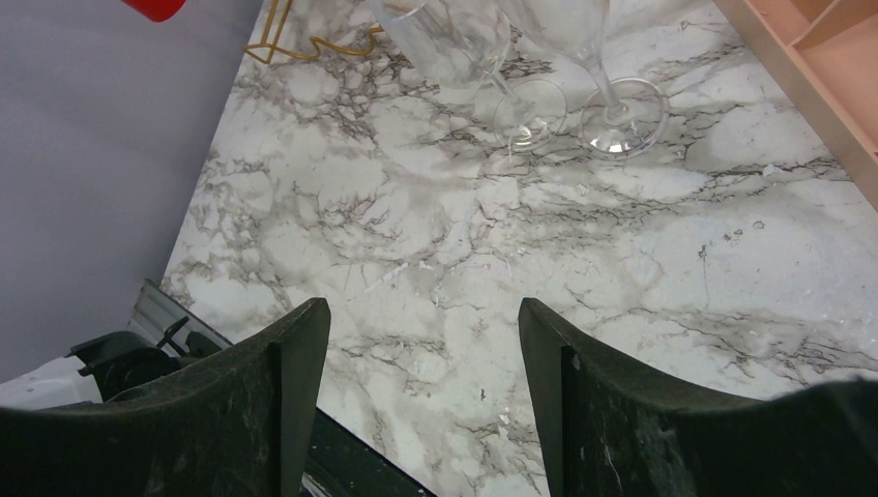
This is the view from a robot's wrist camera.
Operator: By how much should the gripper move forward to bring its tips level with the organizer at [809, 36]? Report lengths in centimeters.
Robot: About 17.9 cm, forward only.
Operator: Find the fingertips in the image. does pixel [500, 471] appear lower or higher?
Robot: Pixel [500, 471] is lower in the image.
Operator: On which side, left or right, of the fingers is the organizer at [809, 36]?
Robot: That's right.
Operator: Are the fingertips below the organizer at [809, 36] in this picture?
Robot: Yes.
